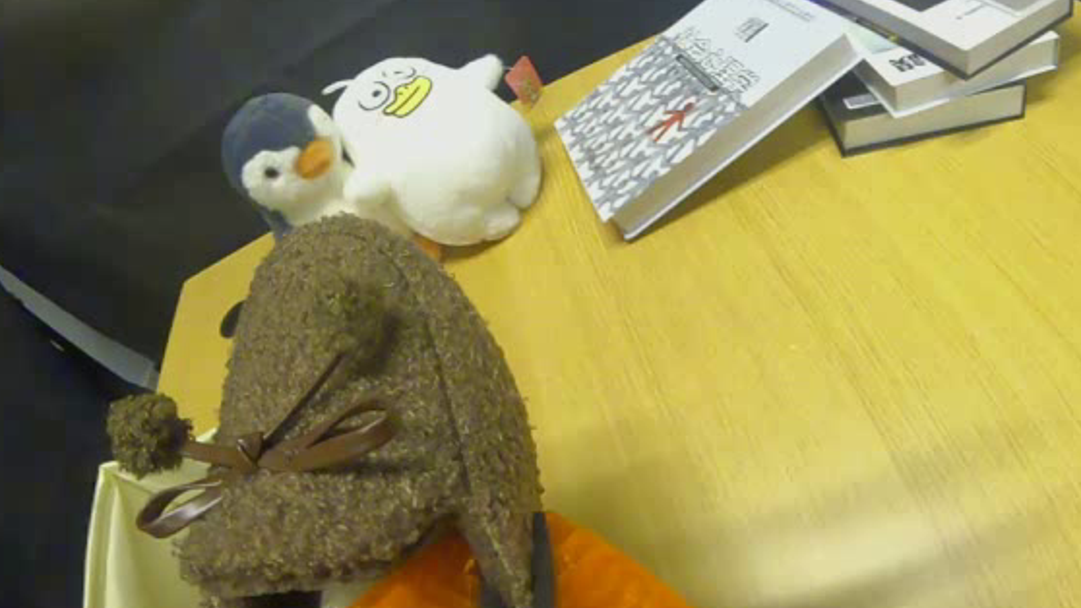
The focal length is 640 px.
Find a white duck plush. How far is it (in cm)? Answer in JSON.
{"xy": [434, 130], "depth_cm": 49.9}
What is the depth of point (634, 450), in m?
0.385
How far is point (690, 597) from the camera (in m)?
0.310
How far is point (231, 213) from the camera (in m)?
0.857
